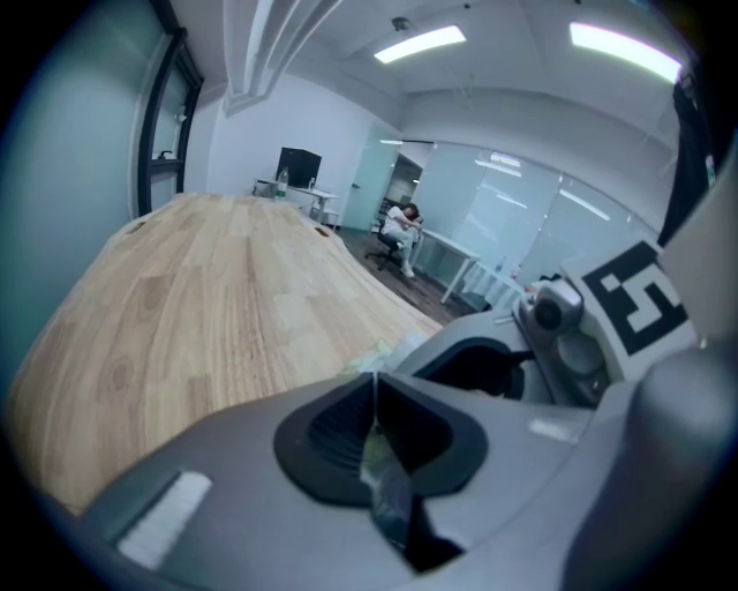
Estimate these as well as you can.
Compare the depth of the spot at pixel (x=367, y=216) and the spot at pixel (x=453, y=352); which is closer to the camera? The spot at pixel (x=453, y=352)
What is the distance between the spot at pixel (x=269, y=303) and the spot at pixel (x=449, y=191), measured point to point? 3.61 m
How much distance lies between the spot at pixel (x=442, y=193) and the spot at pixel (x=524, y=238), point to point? 1.71 m
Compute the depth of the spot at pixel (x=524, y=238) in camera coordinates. 2.00 m
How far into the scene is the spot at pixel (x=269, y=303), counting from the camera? 0.26 m
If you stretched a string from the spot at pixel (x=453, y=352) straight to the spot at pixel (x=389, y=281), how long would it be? 2.43 m
